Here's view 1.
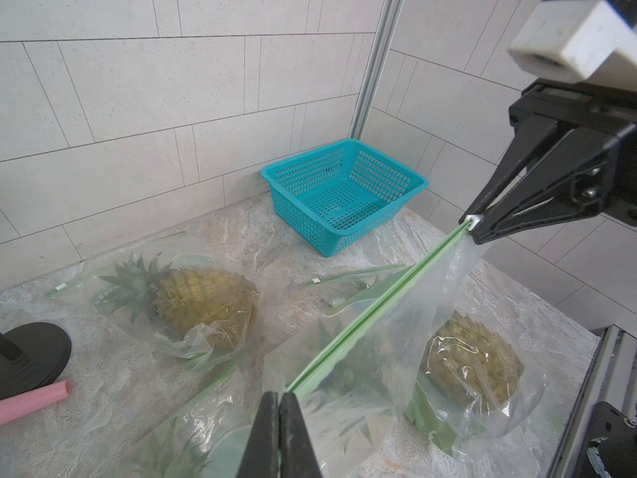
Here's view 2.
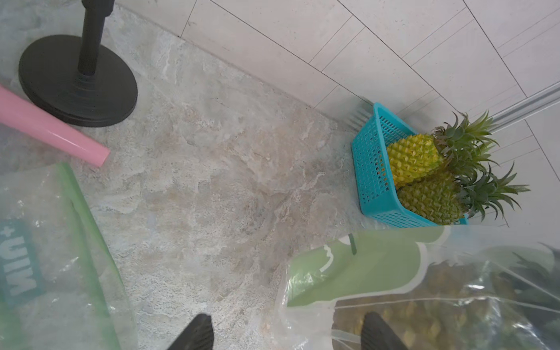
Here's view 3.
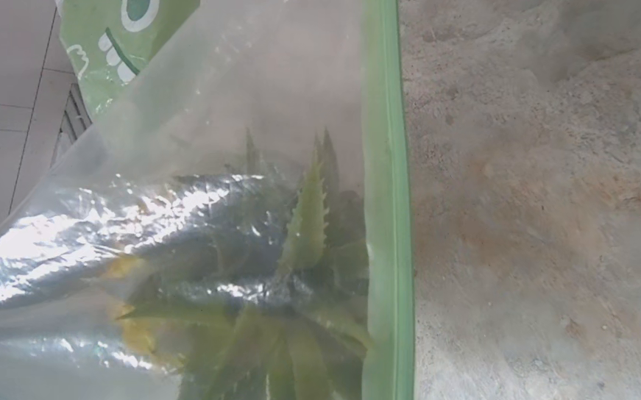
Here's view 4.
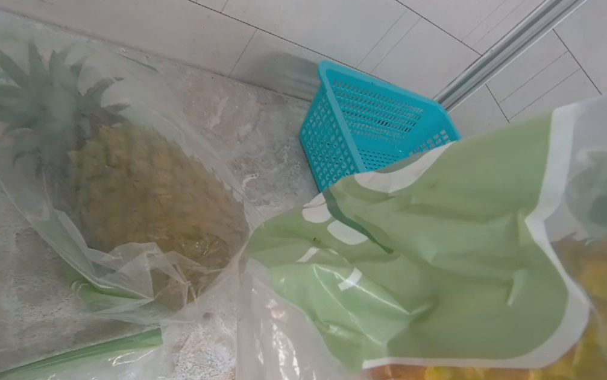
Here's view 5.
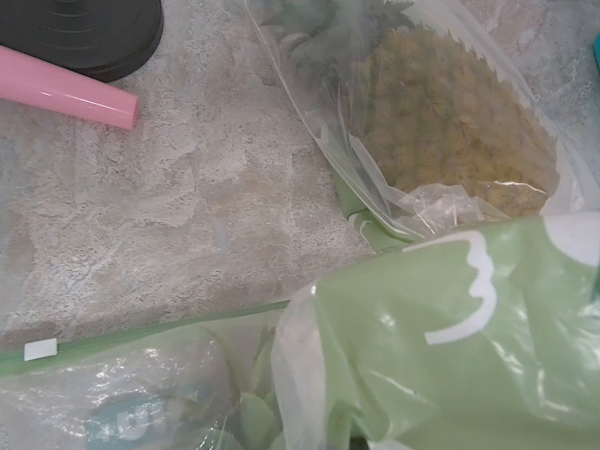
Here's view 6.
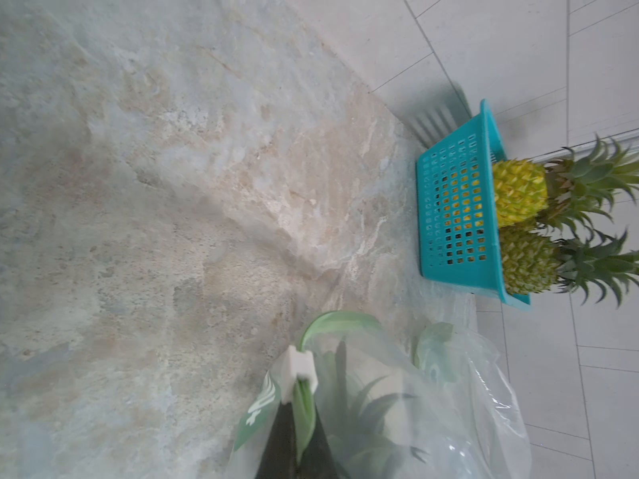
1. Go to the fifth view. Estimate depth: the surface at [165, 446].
roughly 0.241 metres
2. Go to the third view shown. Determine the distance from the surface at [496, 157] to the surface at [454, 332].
roughly 0.088 metres
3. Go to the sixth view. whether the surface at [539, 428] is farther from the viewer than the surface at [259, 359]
yep
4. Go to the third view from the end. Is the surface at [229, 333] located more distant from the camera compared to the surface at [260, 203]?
nope
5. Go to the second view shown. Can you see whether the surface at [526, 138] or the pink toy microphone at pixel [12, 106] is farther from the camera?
the surface at [526, 138]
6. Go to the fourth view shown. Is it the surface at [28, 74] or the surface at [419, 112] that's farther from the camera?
the surface at [419, 112]
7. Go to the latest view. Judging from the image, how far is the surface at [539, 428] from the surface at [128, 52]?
roughly 0.885 metres
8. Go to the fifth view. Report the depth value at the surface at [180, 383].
roughly 0.245 metres
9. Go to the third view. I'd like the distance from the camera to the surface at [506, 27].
roughly 0.233 metres
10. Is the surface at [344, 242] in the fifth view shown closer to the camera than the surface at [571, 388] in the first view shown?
yep
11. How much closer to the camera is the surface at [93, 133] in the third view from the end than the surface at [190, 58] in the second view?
0.139 metres
